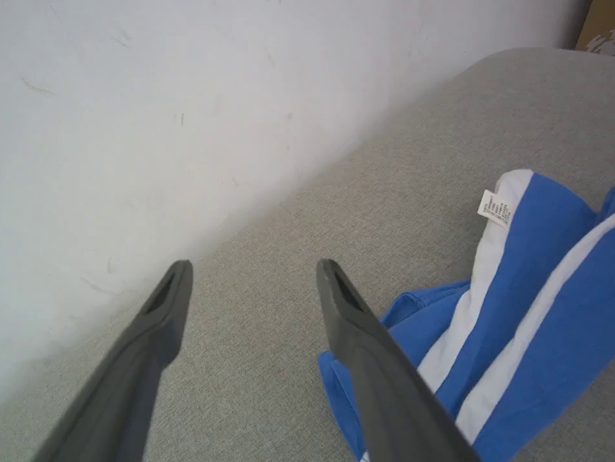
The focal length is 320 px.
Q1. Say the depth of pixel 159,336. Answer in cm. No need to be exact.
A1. 8 centimetres

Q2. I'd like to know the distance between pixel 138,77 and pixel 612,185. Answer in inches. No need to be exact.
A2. 19 inches

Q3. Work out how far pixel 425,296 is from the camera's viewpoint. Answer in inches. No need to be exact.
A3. 10 inches

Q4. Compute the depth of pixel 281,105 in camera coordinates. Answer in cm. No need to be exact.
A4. 46 centimetres

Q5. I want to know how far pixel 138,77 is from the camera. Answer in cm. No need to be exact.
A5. 32 centimetres

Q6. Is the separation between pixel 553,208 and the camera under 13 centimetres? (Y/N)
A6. N

